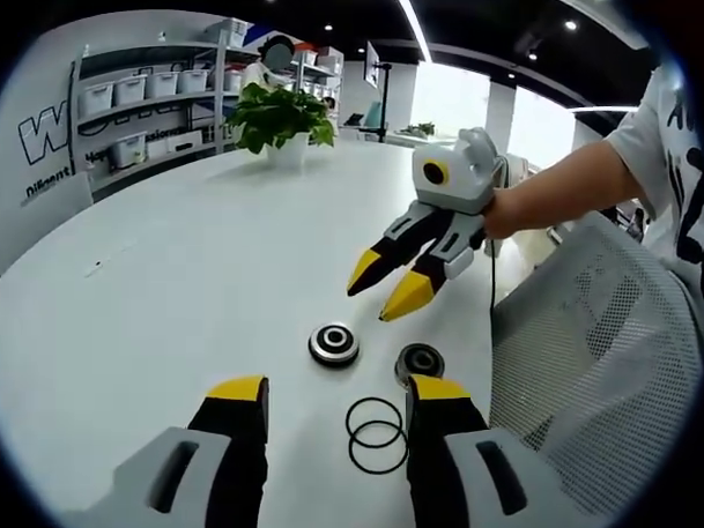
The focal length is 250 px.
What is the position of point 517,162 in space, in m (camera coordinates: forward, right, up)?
(3.726, 3.255, 2.021)

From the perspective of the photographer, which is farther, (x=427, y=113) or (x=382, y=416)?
(x=427, y=113)

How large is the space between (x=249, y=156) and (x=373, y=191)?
72.0 centimetres

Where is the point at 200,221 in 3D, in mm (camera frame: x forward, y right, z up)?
(410, -296, 85)

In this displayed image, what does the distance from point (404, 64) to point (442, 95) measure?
1.119 m

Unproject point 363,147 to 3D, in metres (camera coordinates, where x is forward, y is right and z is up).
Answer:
(1.334, 0.069, 0.690)

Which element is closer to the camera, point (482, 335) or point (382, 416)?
point (382, 416)

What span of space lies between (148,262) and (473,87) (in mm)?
5782

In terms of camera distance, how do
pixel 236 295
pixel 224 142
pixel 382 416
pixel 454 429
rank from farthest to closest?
1. pixel 224 142
2. pixel 236 295
3. pixel 382 416
4. pixel 454 429

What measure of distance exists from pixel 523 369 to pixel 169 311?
1.301 ft

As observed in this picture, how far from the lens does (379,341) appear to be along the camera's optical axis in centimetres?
22.5

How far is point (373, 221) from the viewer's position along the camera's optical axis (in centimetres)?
44.9

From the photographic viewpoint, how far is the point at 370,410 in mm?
165

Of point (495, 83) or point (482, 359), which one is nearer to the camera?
point (482, 359)

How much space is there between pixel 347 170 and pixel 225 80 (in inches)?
86.80

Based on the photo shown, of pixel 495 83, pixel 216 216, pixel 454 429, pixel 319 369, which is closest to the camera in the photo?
pixel 454 429

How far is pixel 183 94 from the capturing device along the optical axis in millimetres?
1304

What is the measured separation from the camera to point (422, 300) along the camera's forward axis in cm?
18.8

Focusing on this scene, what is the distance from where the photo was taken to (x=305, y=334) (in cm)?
22.5

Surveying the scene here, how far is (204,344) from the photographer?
0.196 metres

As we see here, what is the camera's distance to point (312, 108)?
0.659m

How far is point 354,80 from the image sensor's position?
4.232 meters

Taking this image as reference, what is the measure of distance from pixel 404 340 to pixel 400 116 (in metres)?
5.431
